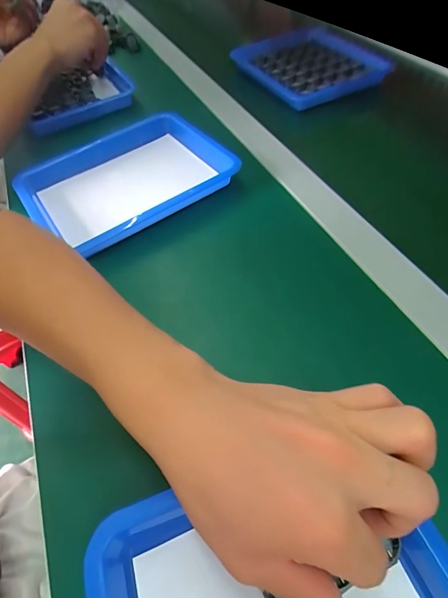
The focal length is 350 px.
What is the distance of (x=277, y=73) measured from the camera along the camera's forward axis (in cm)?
54.2

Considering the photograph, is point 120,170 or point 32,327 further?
point 120,170

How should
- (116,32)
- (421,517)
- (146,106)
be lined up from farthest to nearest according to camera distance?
(116,32)
(146,106)
(421,517)

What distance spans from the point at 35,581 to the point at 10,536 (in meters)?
0.038

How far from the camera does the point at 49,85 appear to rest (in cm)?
51.9

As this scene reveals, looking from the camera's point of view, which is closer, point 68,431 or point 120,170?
point 68,431

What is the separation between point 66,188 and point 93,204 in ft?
0.143

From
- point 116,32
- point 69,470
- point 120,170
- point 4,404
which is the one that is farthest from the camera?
point 4,404

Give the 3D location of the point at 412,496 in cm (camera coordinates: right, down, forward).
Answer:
(7.8, 8.2, 14.5)

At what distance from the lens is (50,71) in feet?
1.656

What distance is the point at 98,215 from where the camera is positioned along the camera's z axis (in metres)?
0.480

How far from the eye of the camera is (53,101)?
0.543 meters

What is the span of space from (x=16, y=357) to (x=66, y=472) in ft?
3.565

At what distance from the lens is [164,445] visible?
15.4cm

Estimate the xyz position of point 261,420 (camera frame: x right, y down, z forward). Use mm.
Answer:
(17, 53, 155)

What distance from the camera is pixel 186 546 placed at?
0.656 feet

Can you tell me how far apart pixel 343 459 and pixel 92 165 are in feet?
1.421

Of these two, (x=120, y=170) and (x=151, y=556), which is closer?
(x=151, y=556)

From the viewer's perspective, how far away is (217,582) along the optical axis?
18.9 centimetres

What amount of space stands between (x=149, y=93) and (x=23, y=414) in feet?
2.684

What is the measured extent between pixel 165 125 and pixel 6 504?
434 mm

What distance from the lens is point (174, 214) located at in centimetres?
37.2

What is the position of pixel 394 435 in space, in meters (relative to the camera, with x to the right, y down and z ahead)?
(0.073, 0.059, 0.151)
